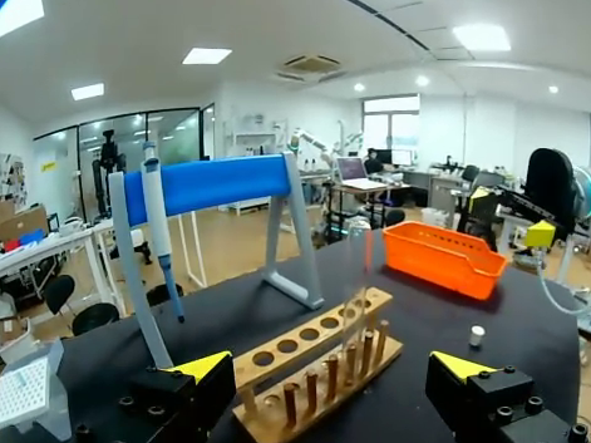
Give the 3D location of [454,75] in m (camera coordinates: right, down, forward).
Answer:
(2.461, -2.527, 3.336)

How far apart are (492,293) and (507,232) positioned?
138.3 centimetres

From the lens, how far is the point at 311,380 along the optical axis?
22.3 centimetres

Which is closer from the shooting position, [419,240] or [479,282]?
[479,282]

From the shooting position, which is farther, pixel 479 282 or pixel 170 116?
pixel 170 116

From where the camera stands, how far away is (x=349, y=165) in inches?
93.75

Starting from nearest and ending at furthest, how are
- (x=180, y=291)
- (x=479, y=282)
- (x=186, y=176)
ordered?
(x=186, y=176) < (x=479, y=282) < (x=180, y=291)

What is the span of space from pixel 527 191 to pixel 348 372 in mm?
354

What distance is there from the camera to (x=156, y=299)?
151.7cm

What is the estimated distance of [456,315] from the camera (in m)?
0.40

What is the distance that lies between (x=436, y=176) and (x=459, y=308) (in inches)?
154.57

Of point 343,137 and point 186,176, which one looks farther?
point 343,137

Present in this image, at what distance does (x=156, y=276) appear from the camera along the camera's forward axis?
2389 millimetres

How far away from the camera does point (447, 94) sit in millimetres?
4406

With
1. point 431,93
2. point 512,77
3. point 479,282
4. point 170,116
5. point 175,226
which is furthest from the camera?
point 170,116

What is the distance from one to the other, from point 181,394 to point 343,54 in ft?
14.02

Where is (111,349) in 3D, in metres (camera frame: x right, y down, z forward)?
(-0.327, 0.199, 0.338)

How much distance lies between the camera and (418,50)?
285.6 centimetres

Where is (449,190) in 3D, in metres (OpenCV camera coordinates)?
(1.427, -0.338, 2.199)

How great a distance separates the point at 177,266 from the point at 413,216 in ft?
11.89

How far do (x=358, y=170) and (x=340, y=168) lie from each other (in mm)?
232

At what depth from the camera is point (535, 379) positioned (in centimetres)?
21.0

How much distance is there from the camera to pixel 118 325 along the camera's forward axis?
404 mm
